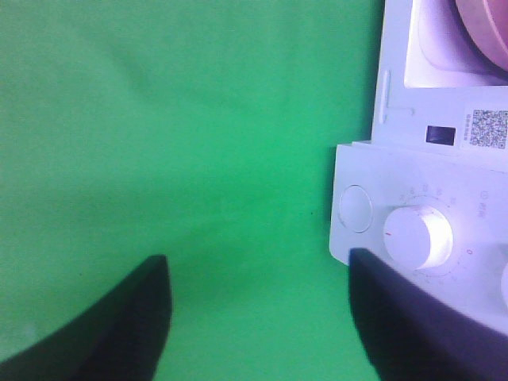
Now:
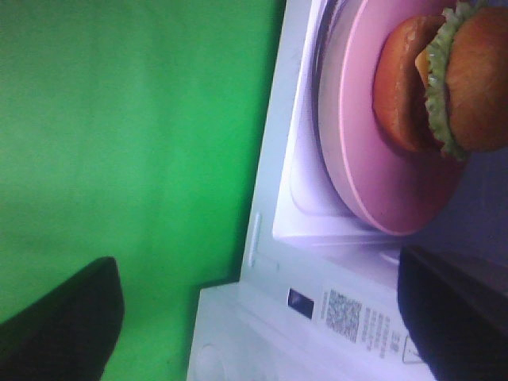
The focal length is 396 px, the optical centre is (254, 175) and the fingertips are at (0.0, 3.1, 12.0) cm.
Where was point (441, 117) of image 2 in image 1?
out of view
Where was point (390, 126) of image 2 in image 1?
out of view
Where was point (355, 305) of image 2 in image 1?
[502, 115]
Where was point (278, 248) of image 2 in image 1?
[412, 93]
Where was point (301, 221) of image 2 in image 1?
[432, 73]
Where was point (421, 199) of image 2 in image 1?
out of view
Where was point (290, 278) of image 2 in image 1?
[427, 116]
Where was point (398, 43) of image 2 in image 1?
out of view
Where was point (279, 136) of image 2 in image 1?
out of view
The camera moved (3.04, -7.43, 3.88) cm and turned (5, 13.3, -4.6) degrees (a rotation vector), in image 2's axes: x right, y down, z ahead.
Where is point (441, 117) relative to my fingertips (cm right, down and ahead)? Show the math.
Match in image 1: out of view, so can't triangulate
Depth ≈ 26.0 cm
Right of the camera ≈ 12.1 cm
Down from the camera ≈ -3.8 cm
From the fingertips = (right, down, depth) − fingertips = (12.1, -3.8, 26.0) − (0.0, 3.1, 12.0) = (12.1, -6.9, 14.0) cm
If I closed now, would that point be between the fingertips? no
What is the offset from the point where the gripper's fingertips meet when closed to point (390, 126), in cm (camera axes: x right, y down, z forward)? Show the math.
Match in image 1: out of view, so can't triangulate
Depth ≈ 29.0 cm
Right of the camera = (x − centre x) × depth ÷ focal length = (390 − 254) × 29.0 ÷ 396 = 10.0 cm
Down from the camera = (y − centre y) × depth ÷ focal length = (126 − 175) × 29.0 ÷ 396 = -3.6 cm
From the fingertips = (right, down, depth) − fingertips = (10.0, -3.6, 29.0) − (0.0, 3.1, 12.0) = (10.0, -6.7, 17.0) cm
If I closed now, would that point be between the fingertips? no
